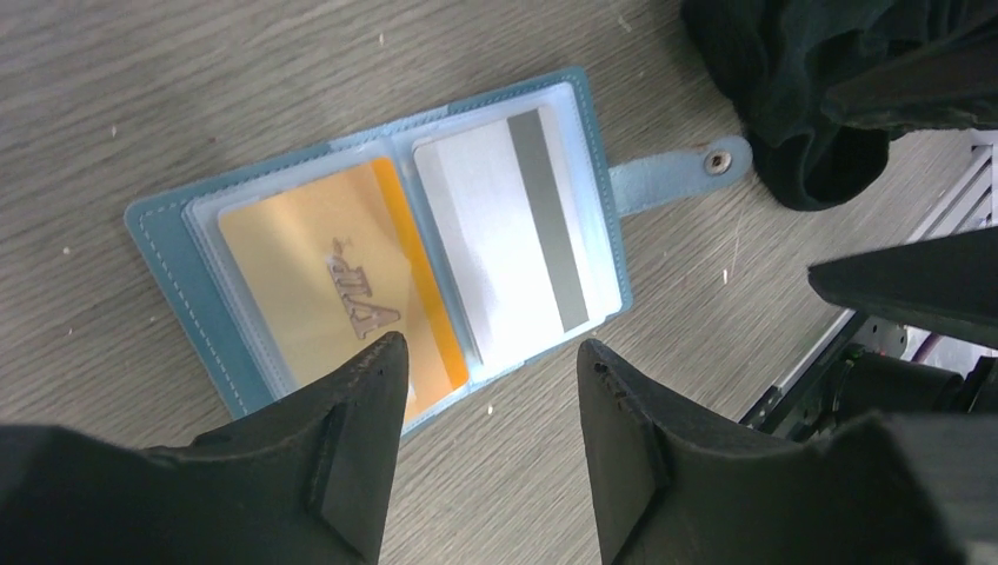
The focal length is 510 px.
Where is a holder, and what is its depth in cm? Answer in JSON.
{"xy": [164, 236], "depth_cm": 13.0}
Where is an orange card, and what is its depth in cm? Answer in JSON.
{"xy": [318, 294], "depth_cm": 15.1}
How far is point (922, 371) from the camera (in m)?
0.326
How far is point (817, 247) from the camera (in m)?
0.333
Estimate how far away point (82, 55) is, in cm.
12.4
